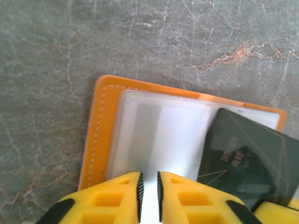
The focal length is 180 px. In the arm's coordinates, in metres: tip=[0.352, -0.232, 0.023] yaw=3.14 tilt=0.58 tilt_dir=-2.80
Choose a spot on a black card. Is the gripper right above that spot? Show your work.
Black card: at (252, 153)
Where the gripper would land: (145, 176)
Error right in the image ≈ 0.053 m
Error up in the image ≈ 0.008 m
Image right, in the arm's axes = (cos(yaw), sin(yaw)) = (cos(3.14), sin(3.14)) = (-1.000, 0.002)
Image up, in the arm's axes = (-sin(yaw), cos(yaw)) = (-0.002, -1.000)
Move = error right × image right + error up × image up = 0.053 × (-1.000, 0.002) + 0.008 × (-0.002, -1.000) = (-0.053, -0.008) m
Target = tip + move = (0.352, -0.232) + (-0.053, -0.008) = (0.299, -0.240) m
Distance to move = √((-0.053)² + (-0.008)²) = 0.054 m
Lined up (within 0.02 m)? 0.054 ≥ 0.02, so no
